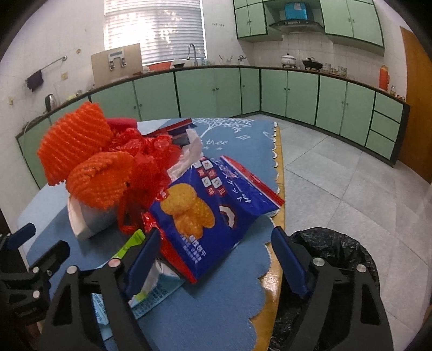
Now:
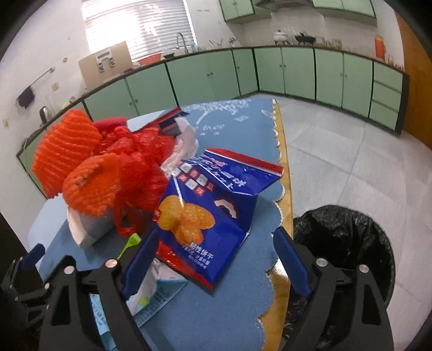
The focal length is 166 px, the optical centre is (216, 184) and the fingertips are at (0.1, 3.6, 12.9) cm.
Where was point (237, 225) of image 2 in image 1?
[230, 234]
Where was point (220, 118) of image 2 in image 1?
[223, 134]
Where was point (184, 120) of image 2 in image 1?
[194, 132]
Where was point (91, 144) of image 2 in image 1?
[103, 139]
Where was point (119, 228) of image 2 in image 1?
[121, 224]
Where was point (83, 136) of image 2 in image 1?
[96, 131]
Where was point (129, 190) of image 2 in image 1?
[137, 190]
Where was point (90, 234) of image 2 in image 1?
[89, 227]
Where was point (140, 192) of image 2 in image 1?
[146, 193]
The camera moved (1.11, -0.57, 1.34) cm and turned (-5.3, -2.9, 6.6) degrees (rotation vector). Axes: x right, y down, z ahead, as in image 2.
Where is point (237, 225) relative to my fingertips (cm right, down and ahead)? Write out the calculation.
Match in image 1: (230, 234)
Lens distortion: small
Corrected for the turn = (230, 234) rotated by (5.3, 2.9, -6.6) degrees = (243, 216)
Parallax in y = 216 − 225 = -9 px, too small to triangulate
Depth ≈ 13.3 cm
Right of the camera = (x − centre x) × depth / focal length = (237 − 216) × 13.3 / 166 = 1.7 cm
Down from the camera = (y − centre y) × depth / focal length = (225 − 184) × 13.3 / 166 = 3.3 cm
Offset = (right, down, depth) − fingertips = (1.7, 3.3, 13.3) − (0.1, 3.6, 12.9) = (1.6, -0.3, 0.4) cm
Would closing now pinch that exact spot? yes
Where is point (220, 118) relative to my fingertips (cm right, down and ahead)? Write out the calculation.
Match in image 1: (223, 134)
Lens distortion: small
Corrected for the turn = (223, 134) rotated by (5.3, 2.9, -6.6) degrees = (225, 116)
Parallax in x = 225 − 220 = 5 px, too small to triangulate
Depth ≈ 32.9 cm
Right of the camera ≈ 0.8 cm
Down from the camera ≈ -13.9 cm
Offset = (right, down, depth) − fingertips = (0.8, -13.9, 32.9) − (0.1, 3.6, 12.9) = (0.7, -17.5, 20.0) cm
Would closing now pinch that exact spot? no
